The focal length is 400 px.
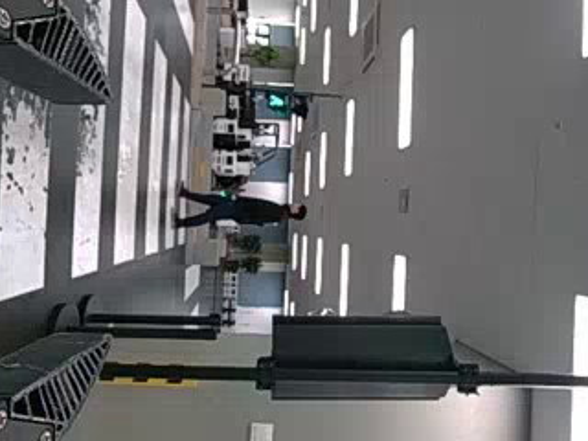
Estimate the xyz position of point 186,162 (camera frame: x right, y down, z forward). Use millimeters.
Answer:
(-1678, -903, 6056)

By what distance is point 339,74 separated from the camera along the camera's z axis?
7522mm

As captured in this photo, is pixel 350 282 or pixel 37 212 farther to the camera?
pixel 350 282

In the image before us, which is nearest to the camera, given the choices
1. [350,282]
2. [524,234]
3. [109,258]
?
[524,234]

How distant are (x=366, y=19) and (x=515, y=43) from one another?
12.242ft

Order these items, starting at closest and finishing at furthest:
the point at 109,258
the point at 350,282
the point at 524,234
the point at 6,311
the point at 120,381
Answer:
the point at 6,311, the point at 120,381, the point at 524,234, the point at 109,258, the point at 350,282

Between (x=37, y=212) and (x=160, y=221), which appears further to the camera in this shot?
(x=160, y=221)

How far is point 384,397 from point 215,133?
7.936m

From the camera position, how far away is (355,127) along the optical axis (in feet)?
21.180

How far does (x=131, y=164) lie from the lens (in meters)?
3.279

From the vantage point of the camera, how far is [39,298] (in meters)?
1.894

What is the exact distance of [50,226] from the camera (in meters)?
1.971

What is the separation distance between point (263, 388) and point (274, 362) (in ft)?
0.329

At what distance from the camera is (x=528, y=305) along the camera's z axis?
243.9 centimetres

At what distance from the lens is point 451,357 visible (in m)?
1.620

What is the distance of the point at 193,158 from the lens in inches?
260.15

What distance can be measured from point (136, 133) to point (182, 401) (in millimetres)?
2303

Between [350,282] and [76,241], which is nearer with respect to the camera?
[76,241]

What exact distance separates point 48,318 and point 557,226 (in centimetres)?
274.8

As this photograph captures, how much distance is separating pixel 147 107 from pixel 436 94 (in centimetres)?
269.2

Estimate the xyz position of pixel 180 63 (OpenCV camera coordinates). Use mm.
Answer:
(-1532, -2130, 5235)

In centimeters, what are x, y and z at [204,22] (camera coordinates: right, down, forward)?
(-144.4, -319.8, 627.5)

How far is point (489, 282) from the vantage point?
2.820 metres
